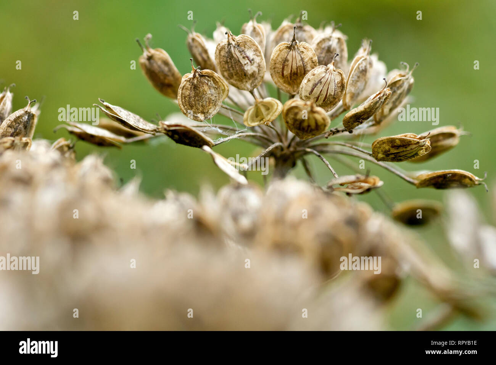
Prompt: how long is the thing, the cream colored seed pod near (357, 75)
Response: 1.1cm.

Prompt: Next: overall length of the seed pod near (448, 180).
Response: 1.1cm.

